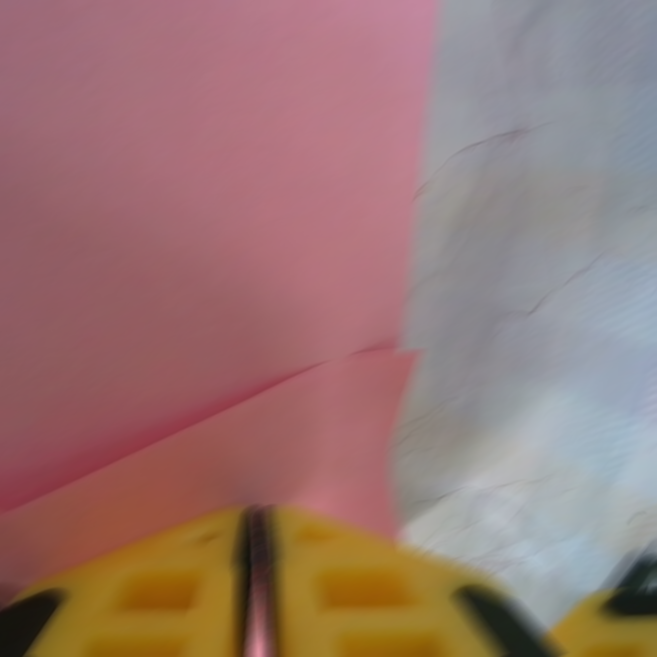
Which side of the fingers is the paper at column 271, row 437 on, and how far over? 0.003 metres right
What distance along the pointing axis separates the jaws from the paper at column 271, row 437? roughly 0.006 metres
